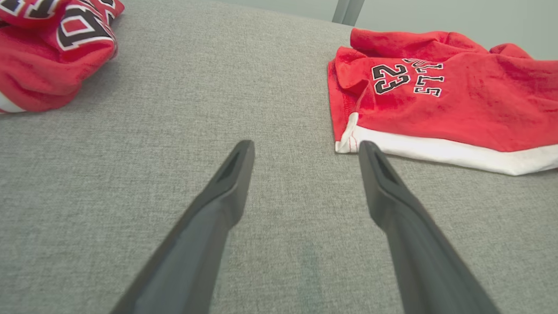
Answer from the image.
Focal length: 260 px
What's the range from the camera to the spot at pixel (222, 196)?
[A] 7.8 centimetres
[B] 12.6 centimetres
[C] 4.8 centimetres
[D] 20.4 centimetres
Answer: A
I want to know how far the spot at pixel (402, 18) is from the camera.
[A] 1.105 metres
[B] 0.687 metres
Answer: B
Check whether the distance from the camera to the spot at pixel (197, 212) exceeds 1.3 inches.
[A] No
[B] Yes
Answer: B
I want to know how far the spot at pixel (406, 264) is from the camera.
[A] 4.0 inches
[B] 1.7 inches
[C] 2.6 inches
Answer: C
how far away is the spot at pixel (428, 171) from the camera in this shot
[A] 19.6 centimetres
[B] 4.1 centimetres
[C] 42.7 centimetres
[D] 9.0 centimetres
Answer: A
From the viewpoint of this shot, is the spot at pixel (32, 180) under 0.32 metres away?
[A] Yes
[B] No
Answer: A
